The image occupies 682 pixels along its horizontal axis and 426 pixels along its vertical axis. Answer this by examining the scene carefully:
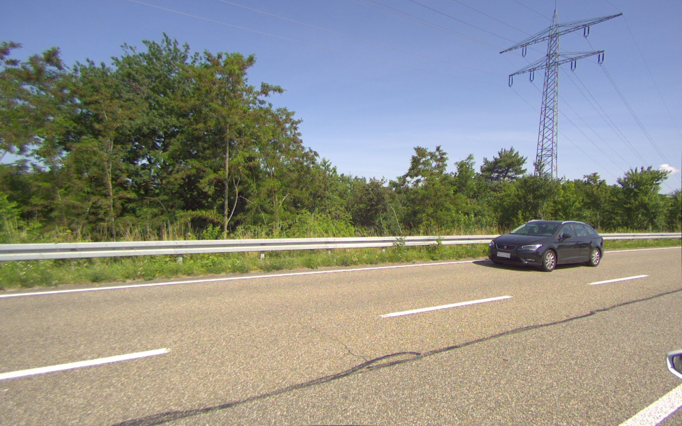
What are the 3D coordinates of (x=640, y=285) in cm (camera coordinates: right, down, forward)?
(656, 148, 772)

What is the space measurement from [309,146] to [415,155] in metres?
6.75

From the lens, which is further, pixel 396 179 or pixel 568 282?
pixel 396 179

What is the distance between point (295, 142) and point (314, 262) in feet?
55.9

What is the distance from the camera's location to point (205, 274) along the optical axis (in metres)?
7.84

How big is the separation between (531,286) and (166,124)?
61.4ft

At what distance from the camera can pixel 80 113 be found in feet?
59.5

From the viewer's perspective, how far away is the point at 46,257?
23.7ft

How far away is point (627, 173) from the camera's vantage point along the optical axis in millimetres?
32040

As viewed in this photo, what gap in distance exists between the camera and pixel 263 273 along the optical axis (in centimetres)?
809

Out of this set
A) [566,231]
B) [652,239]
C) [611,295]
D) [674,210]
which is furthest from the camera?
[674,210]

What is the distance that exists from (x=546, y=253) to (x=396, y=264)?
177 inches

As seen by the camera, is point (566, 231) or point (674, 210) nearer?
point (566, 231)

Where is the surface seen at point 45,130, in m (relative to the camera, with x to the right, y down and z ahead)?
(-11.09, -3.06, 13.00)

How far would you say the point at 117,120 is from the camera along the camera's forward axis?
52.8ft

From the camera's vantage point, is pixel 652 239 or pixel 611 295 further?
pixel 652 239

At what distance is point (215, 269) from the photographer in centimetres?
819

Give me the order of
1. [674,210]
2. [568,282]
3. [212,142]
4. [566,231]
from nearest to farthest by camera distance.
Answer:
[568,282]
[566,231]
[212,142]
[674,210]

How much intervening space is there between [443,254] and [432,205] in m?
9.83

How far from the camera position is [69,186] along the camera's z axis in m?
16.4

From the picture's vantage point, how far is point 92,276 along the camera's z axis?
7003 mm

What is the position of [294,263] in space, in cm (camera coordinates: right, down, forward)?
(-131, 123, 926)

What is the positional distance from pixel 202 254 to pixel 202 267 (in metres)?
0.64
